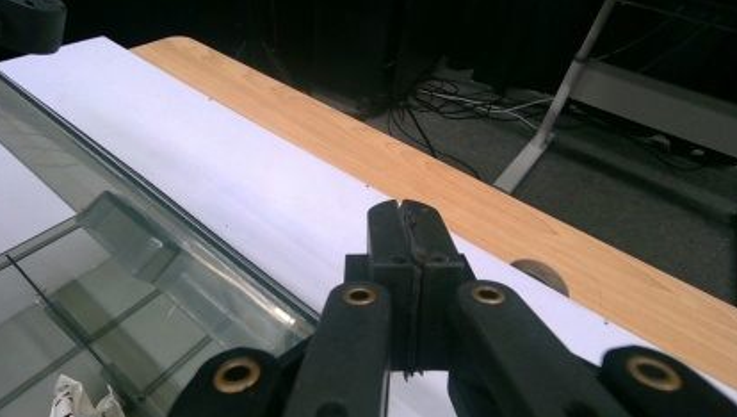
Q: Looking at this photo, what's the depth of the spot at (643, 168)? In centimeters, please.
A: 157.3 cm.
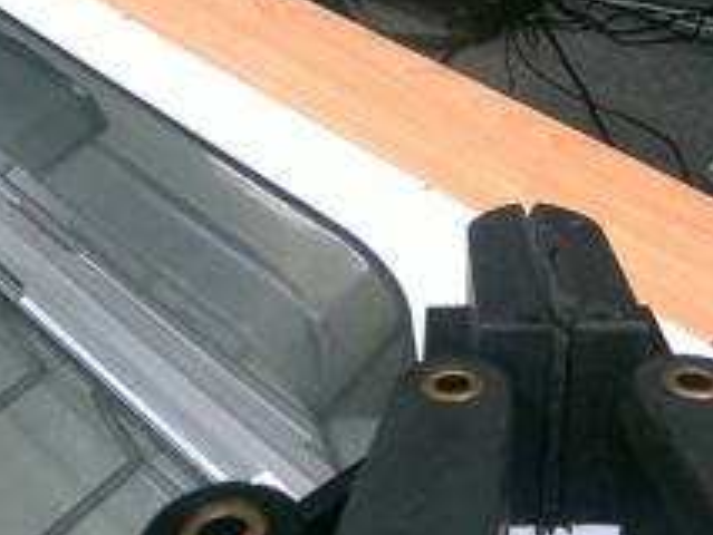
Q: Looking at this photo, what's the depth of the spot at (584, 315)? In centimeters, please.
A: 7.9 cm.
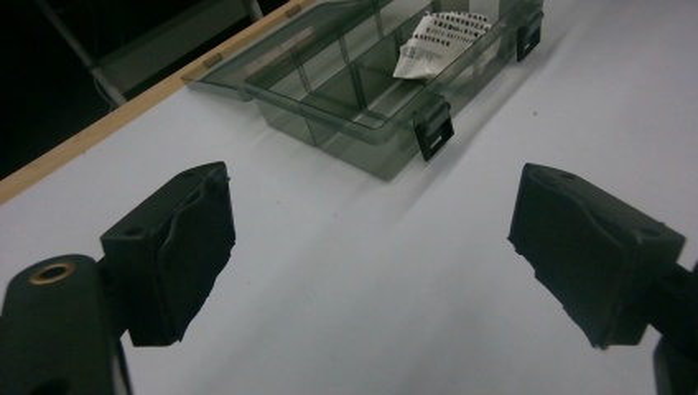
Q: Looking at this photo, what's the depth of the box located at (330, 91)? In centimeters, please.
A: 23.3 cm.
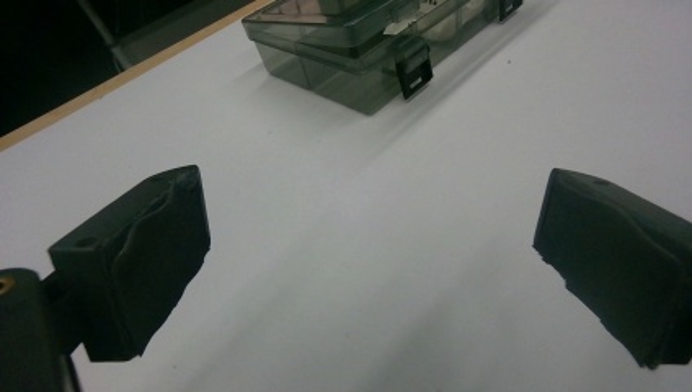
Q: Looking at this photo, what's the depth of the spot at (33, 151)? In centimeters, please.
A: 30.8 cm.
